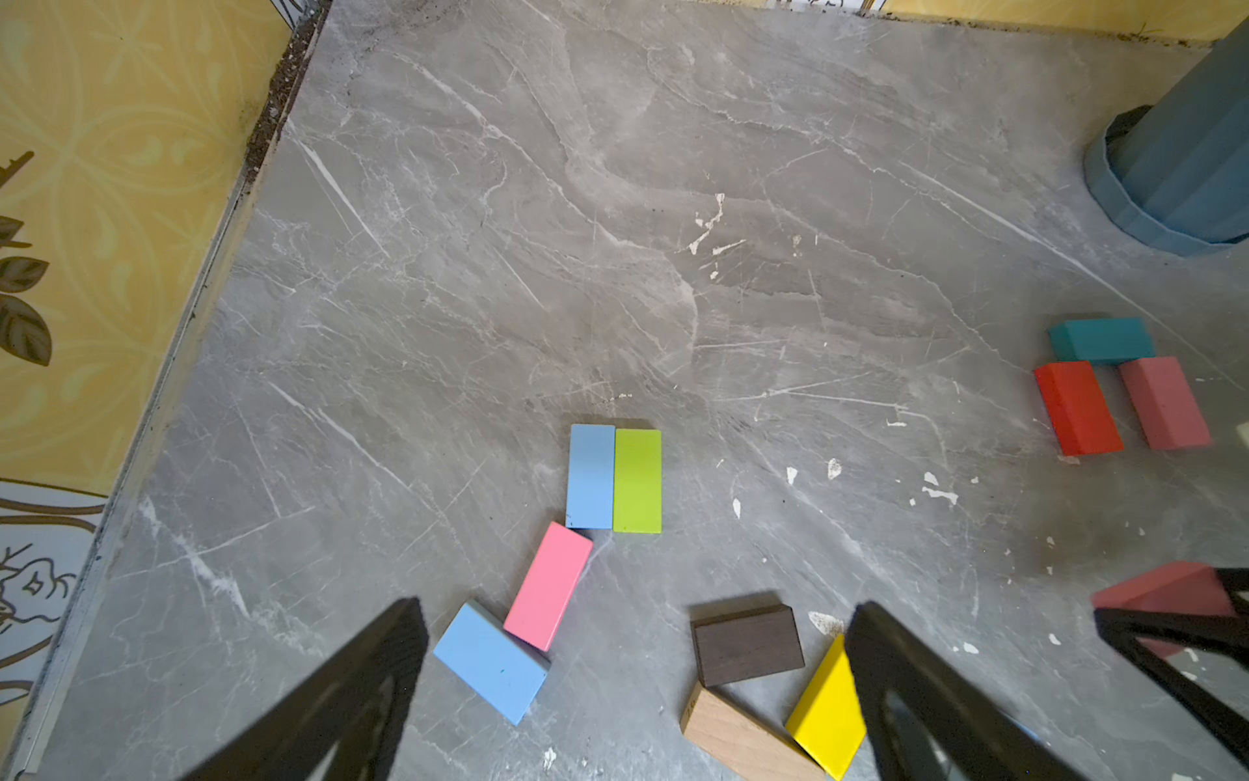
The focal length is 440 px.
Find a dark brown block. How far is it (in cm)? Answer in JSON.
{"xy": [747, 643], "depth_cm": 25.0}
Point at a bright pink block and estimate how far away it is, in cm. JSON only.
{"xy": [548, 584], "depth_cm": 25.5}
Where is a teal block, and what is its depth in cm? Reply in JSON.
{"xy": [1101, 340], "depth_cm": 31.8}
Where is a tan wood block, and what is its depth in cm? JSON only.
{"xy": [737, 740], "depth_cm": 23.7}
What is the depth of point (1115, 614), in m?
0.223
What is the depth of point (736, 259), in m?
0.344
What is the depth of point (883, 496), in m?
0.293
